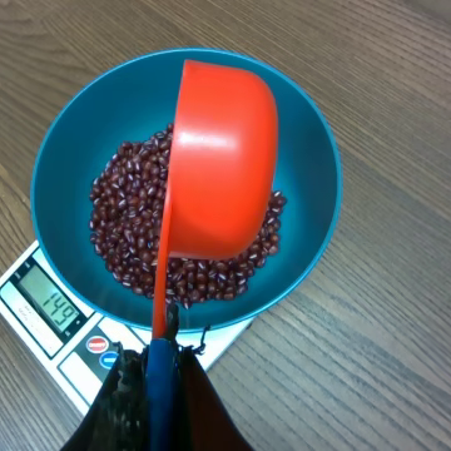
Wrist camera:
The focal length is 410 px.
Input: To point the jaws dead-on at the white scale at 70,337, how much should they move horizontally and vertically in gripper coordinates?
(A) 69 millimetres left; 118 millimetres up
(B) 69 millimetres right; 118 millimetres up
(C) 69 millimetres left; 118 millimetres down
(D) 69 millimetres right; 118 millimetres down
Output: (C) 69 millimetres left; 118 millimetres down
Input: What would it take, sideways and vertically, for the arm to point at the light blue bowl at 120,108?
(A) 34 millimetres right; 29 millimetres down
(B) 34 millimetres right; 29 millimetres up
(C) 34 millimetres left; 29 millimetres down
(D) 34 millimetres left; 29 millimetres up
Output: (D) 34 millimetres left; 29 millimetres up
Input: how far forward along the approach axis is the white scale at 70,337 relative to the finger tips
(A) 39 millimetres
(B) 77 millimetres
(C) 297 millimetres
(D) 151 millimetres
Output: (D) 151 millimetres
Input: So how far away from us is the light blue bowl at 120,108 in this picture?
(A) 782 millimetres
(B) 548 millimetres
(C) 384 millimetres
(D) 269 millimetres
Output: (D) 269 millimetres
